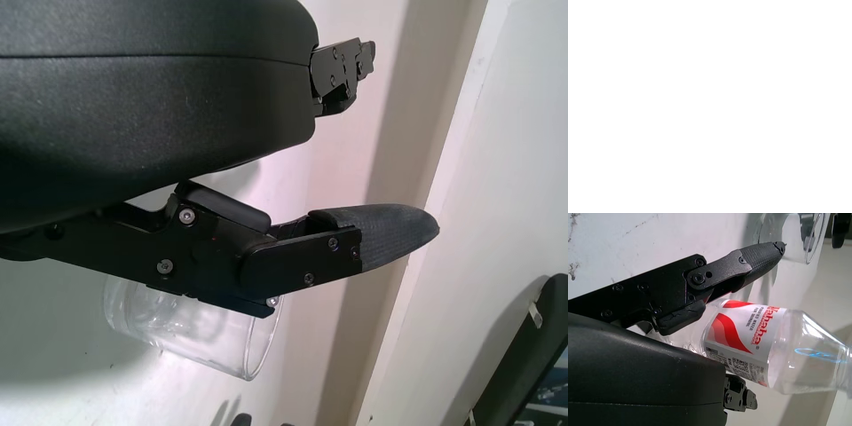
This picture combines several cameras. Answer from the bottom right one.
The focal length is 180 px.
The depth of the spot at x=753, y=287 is 0.30 m.
